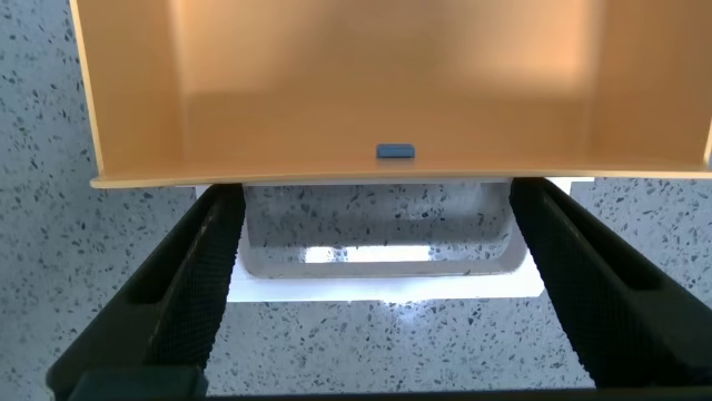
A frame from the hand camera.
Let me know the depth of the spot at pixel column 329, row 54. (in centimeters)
I'd estimate 16 centimeters.
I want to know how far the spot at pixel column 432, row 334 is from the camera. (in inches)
The camera is 8 inches from the spot at pixel column 432, row 334.
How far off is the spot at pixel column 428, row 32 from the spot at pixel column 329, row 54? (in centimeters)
Straight line: 4 centimeters.
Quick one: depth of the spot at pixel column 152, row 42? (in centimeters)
Estimated at 14 centimeters.
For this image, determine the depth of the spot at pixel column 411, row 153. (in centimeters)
It's 16 centimeters away.
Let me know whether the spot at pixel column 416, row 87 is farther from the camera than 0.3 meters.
No
